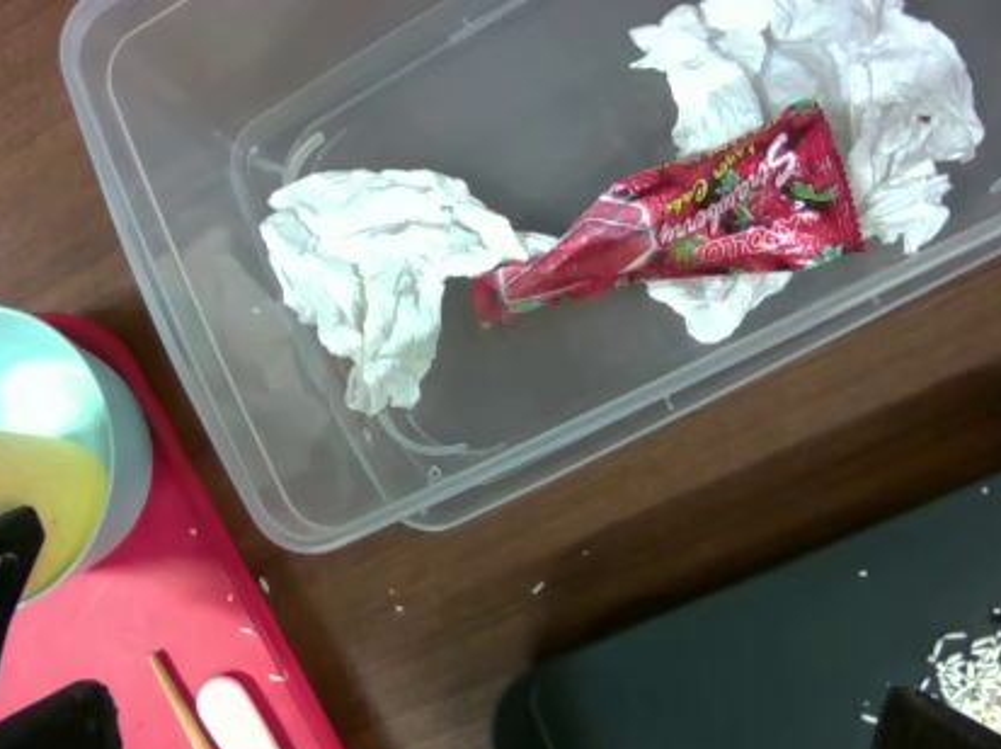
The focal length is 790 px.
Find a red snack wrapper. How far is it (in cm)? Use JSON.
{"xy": [740, 209], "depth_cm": 27.0}
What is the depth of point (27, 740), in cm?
7.7
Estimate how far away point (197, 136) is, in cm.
29.8
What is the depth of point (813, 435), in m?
0.296
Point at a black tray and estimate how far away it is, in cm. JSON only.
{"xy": [682, 735], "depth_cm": 29.9}
